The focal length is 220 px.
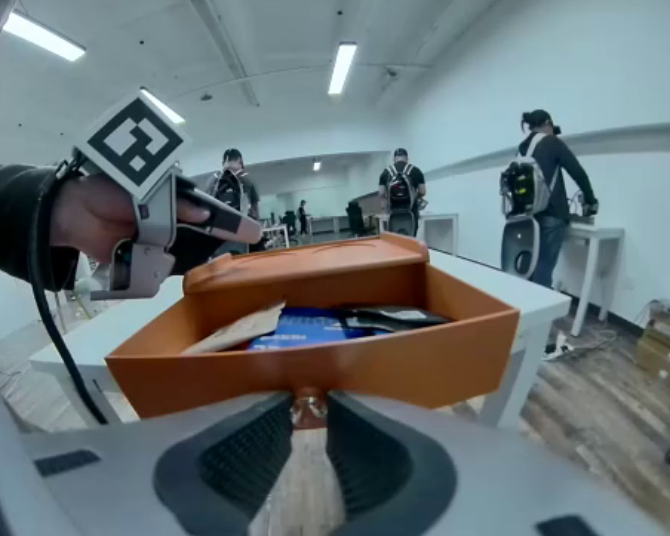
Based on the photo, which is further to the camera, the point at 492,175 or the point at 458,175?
the point at 458,175

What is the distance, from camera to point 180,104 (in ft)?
10.086

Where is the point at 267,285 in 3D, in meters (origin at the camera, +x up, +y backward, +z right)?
(-0.015, -0.197, -0.061)

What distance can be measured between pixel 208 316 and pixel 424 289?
0.703 ft

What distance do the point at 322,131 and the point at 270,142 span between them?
106.6 centimetres

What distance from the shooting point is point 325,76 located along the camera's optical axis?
325.6 cm

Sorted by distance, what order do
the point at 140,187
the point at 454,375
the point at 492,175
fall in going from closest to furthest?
the point at 454,375 < the point at 140,187 < the point at 492,175

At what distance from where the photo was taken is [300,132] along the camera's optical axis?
4.113m

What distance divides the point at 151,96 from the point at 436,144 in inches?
160.40

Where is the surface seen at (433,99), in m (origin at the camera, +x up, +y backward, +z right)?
(2.575, -2.912, 1.548)

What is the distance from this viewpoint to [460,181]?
2963mm

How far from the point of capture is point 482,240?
2753 millimetres

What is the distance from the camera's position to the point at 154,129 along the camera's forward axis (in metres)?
0.131

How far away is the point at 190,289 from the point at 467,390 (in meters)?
0.234

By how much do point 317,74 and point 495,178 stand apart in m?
3.234

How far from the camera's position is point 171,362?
0.093m

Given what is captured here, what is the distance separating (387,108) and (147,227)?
5.397m

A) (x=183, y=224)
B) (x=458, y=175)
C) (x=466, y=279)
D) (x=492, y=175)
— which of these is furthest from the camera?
(x=458, y=175)

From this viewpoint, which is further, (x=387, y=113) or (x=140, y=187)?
(x=387, y=113)

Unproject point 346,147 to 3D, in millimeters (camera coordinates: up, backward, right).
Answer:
(2472, -4326, 259)

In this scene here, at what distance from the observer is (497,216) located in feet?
7.973

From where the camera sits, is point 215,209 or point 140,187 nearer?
point 140,187

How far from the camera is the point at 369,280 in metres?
0.209
